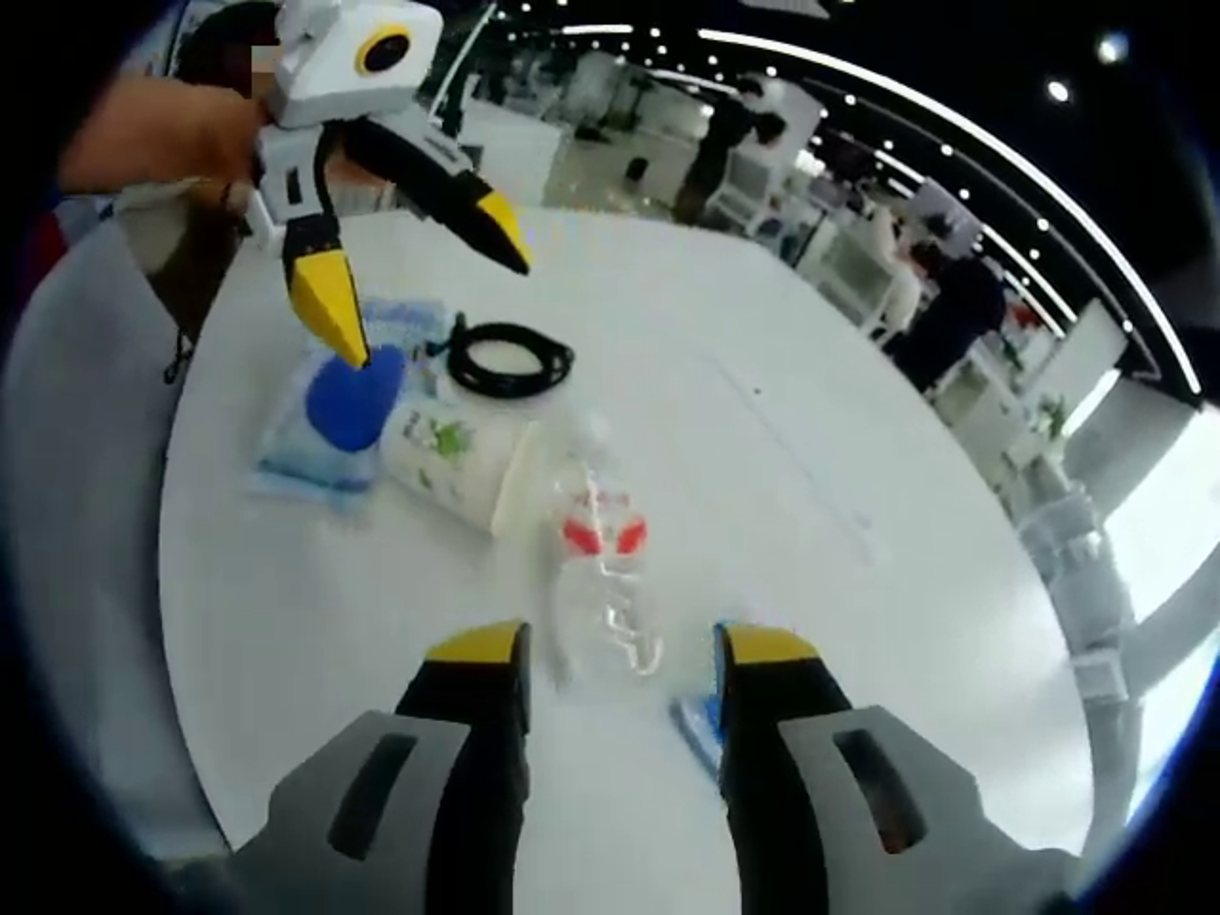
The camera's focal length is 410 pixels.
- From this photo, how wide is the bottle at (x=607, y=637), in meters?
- around 0.046m
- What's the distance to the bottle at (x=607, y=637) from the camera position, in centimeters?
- around 22.4cm
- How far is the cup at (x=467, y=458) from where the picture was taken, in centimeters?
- around 20.2cm
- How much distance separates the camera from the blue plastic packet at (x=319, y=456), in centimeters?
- around 22.2cm
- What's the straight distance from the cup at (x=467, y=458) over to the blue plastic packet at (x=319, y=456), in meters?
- around 0.127m
